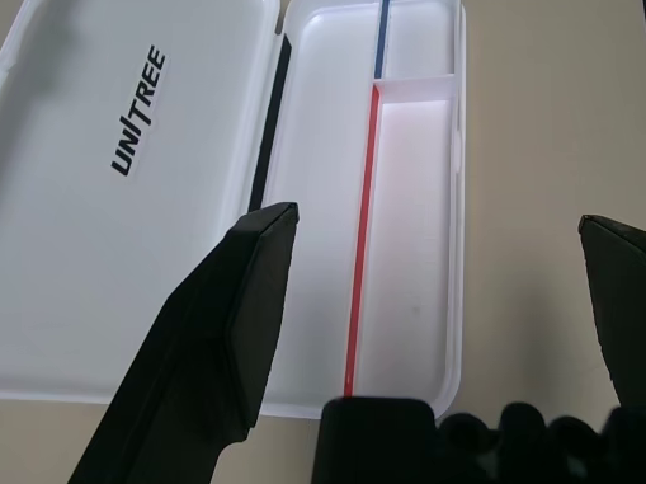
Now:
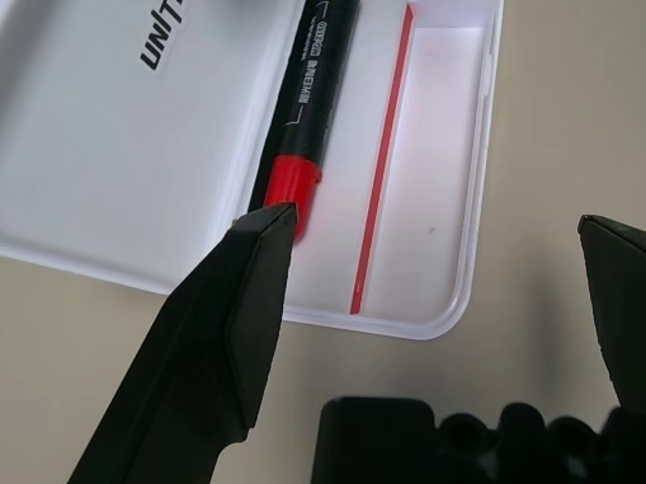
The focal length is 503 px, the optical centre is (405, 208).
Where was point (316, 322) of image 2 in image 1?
[308, 416]
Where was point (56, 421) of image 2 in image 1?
out of view
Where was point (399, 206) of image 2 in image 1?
[382, 288]
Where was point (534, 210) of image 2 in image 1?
[515, 282]
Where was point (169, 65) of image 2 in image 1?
[141, 169]
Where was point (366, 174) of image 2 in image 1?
[346, 257]
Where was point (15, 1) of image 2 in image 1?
out of view
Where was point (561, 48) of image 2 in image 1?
[525, 118]
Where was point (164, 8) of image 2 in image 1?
[133, 112]
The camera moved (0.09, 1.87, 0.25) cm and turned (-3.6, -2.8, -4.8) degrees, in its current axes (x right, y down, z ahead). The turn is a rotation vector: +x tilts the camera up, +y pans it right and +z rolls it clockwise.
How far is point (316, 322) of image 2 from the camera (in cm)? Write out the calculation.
Match in image 1: (308, 416)
Lens distortion: small
With the camera's turn undone = (308, 416) rotated by (3.6, 2.8, 4.8) degrees = (320, 371)
Disparity in y = 371 - 322 = 49 px
Pixels from centre = 371 - 208 = 163 px
Depth = (focal length × move down - pixels from centre × move ahead) / disparity = (503 × 1.87 - 163 × 0.25) / 49 = (940.61 - 40.75) / 49 = 899.86 / 49 = 18.4 cm
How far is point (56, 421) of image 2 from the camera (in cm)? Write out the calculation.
Match in image 1: out of view, so can't triangulate
Depth ≈ 18.6 cm
